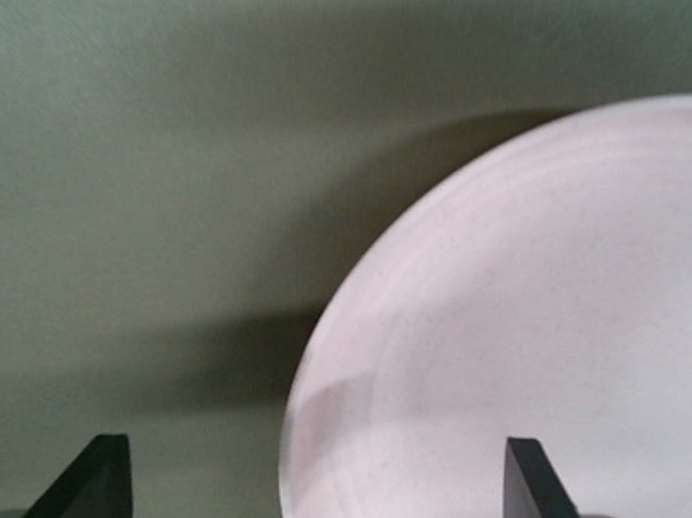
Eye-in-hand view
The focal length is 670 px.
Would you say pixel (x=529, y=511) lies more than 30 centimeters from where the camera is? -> no
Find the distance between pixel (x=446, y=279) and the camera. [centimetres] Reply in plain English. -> The camera sees pixel (x=446, y=279) at a depth of 19.5 centimeters.
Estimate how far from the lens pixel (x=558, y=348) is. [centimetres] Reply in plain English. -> Pixel (x=558, y=348) sits 20.7 centimeters from the camera.
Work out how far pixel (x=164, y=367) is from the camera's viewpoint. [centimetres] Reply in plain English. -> In camera coordinates, pixel (x=164, y=367) has a depth of 20.0 centimeters.
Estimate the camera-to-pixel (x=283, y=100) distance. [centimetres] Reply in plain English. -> Pixel (x=283, y=100) has a depth from the camera of 17.6 centimeters.
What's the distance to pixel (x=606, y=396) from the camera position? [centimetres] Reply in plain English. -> The z-distance from the camera to pixel (x=606, y=396) is 21.4 centimeters.
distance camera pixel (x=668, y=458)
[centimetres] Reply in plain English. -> The camera sees pixel (x=668, y=458) at a depth of 22.4 centimeters.
